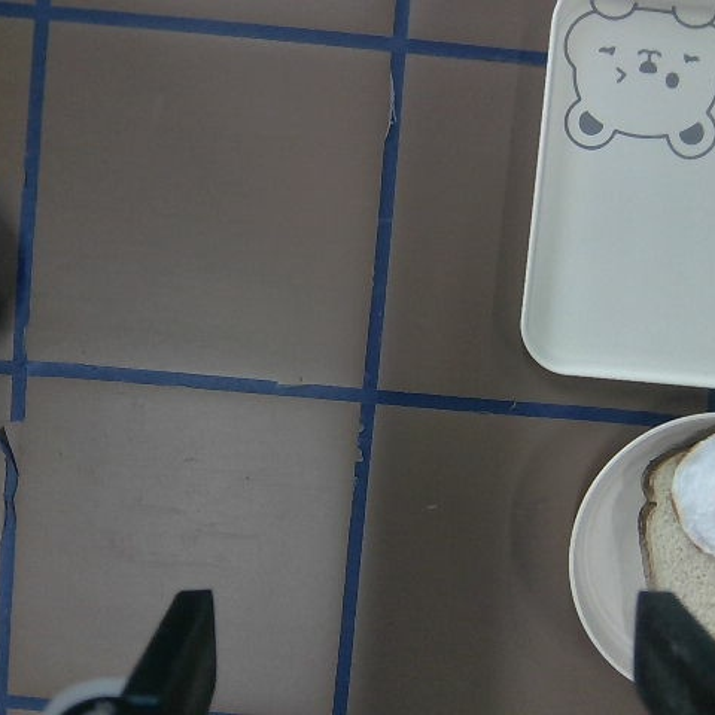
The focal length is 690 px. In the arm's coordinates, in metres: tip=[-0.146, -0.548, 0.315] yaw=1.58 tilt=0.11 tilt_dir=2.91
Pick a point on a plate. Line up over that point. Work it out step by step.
Plate: pixel (605, 542)
Going straight down, the gripper lands at: (376, 438)
Gap right in the image: about 0.156 m
Gap up in the image: about -0.076 m
Image right, in the arm's axes = (cos(yaw), sin(yaw)) = (cos(1.58), sin(1.58)) = (-0.009, 1.000)
Image up, in the arm's axes = (-sin(yaw), cos(yaw)) = (-1.000, -0.009)
Move = gap right * image right + gap up * image up = 0.156 * (-0.009, 1.000) + (-0.076) * (-1.000, -0.009) = (0.075, 0.157) m
Goal = tip + move = (-0.146, -0.548) + (0.075, 0.157) = (-0.071, -0.391) m
Length of the move = sqrt(0.075^2 + 0.157^2) = 0.174 m
Lined up before the move (within 0.02 m)? 0.174 >= 0.02, so no
